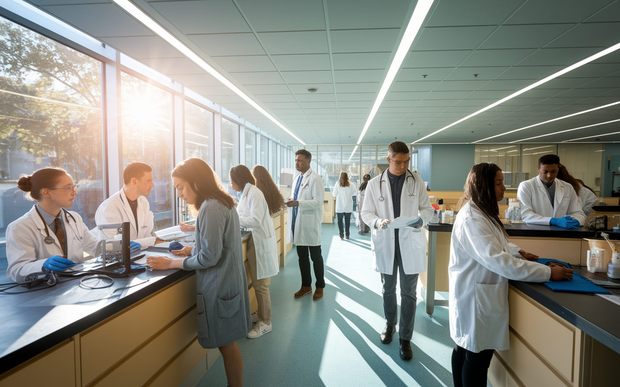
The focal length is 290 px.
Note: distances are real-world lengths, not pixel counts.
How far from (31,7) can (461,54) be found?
446 centimetres

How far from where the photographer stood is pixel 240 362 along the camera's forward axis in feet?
5.99

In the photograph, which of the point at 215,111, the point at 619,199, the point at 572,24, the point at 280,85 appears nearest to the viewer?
the point at 572,24

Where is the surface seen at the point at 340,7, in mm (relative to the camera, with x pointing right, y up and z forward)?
(274, 1662, 2568)

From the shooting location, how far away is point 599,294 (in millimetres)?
1340

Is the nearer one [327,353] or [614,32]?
[327,353]

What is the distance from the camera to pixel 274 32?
9.98 ft

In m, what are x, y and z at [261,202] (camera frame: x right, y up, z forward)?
(-0.44, -0.08, 2.66)

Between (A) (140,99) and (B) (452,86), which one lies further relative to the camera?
(B) (452,86)

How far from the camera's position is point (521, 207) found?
3250mm

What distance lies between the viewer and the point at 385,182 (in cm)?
253

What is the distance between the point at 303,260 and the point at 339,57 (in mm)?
2602

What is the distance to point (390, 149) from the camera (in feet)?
8.15

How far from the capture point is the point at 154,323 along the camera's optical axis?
157 centimetres

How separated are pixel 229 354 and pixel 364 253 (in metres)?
4.29

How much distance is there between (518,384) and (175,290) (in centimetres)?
205

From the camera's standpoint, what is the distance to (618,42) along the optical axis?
11.0ft

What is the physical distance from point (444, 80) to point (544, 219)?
2.66 m

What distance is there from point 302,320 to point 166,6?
10.7 ft

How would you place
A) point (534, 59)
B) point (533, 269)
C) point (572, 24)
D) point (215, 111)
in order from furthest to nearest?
point (215, 111), point (534, 59), point (572, 24), point (533, 269)

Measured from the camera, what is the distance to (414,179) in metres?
2.52

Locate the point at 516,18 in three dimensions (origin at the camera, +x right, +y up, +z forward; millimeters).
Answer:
(2002, 1697, 2789)

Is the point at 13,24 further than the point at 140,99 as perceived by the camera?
No
